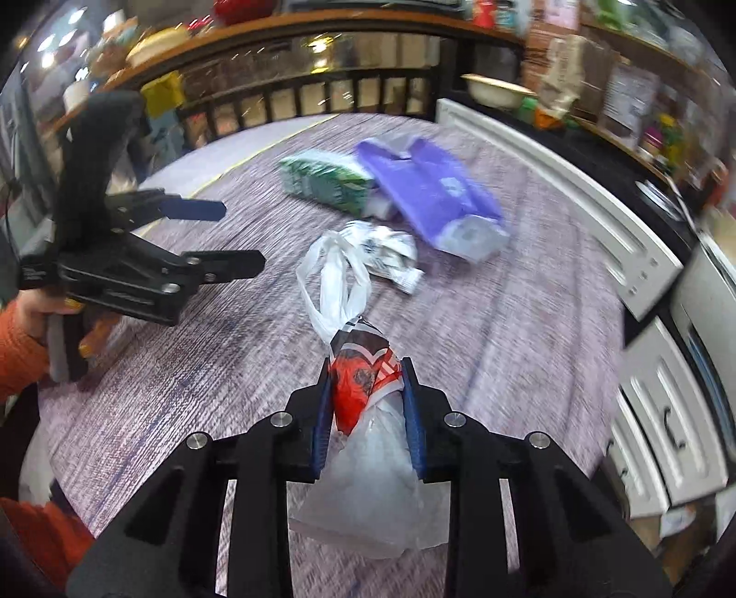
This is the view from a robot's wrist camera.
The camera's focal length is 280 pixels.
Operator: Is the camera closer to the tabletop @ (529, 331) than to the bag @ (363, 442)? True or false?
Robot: False
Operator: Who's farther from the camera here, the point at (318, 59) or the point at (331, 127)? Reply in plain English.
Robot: The point at (318, 59), by depth.
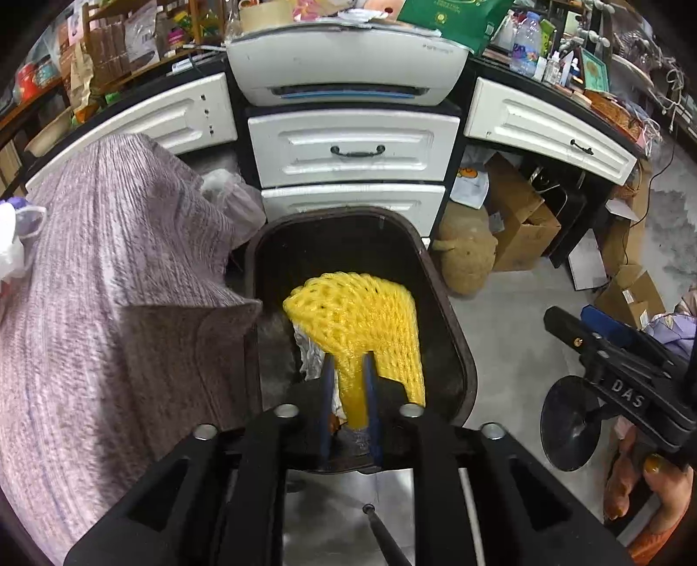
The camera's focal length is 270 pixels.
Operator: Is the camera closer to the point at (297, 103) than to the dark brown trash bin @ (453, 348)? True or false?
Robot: False
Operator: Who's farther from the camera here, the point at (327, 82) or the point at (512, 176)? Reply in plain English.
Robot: The point at (512, 176), by depth.
